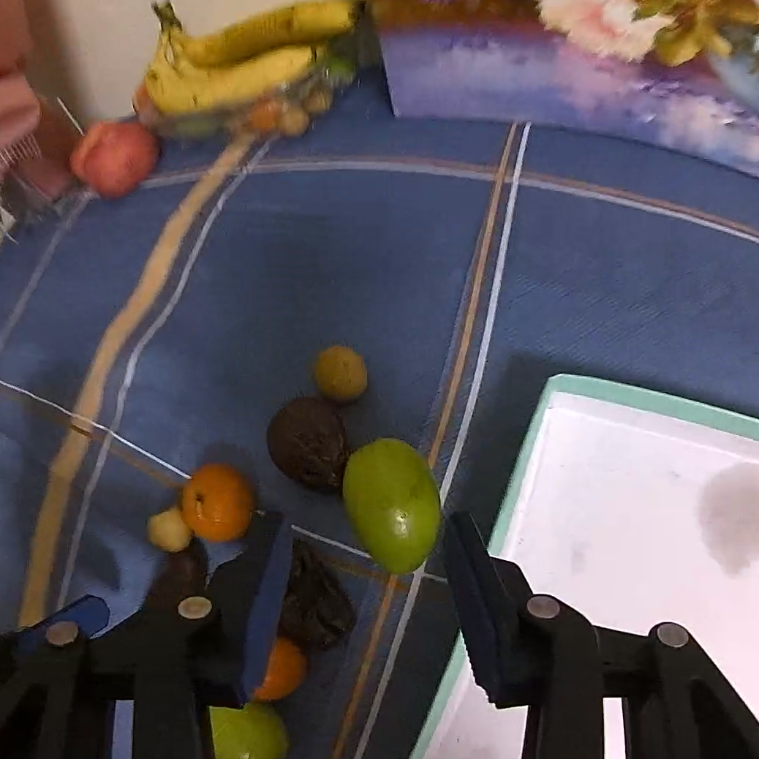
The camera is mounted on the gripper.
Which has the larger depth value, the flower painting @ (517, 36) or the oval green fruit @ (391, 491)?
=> flower painting
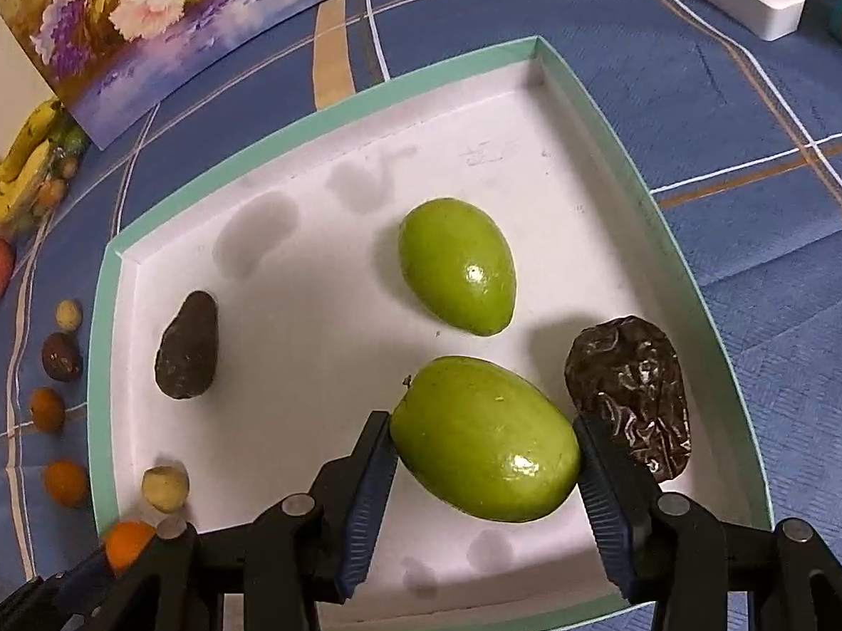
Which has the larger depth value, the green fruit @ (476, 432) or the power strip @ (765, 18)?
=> power strip
